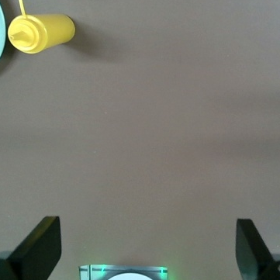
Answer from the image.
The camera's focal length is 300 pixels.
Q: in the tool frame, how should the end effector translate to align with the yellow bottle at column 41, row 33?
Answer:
14.8 centimeters to the left, then 13.8 centimeters up
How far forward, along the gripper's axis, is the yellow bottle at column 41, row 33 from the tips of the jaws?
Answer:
22.6 centimeters
